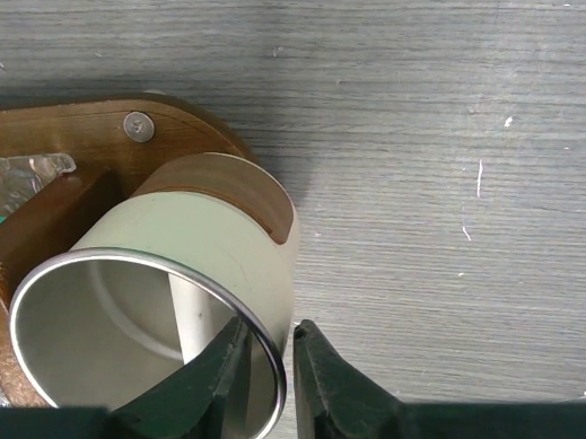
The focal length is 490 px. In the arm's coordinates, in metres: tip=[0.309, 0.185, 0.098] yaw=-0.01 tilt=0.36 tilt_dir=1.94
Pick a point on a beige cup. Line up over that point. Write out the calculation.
Beige cup: pixel (180, 263)
Where the gripper would land: (297, 212)
Gap right in the picture ~ -0.018 m
Gap up in the picture ~ 0.033 m (measured in the arm's xy plane; from this camera angle, the point appears below the landing spot)
Picture right, in the arm's axes = (cos(yaw), sin(yaw)) = (cos(-0.01), sin(-0.01)) = (1.000, -0.010)
Picture up, in the arm's axes = (-sin(yaw), cos(yaw)) = (0.010, 1.000)
Move = gap right * picture right + gap up * picture up = -0.018 * (1.000, -0.010) + 0.033 * (0.010, 1.000) = (-0.018, 0.033) m
Goal = tip + move = (0.309, 0.185) + (-0.018, 0.033) = (0.291, 0.218) m
Length of the move = sqrt((-0.018)**2 + 0.033**2) = 0.038 m
Lined up before the move (within 0.02 m)? 0.038 >= 0.02, so no
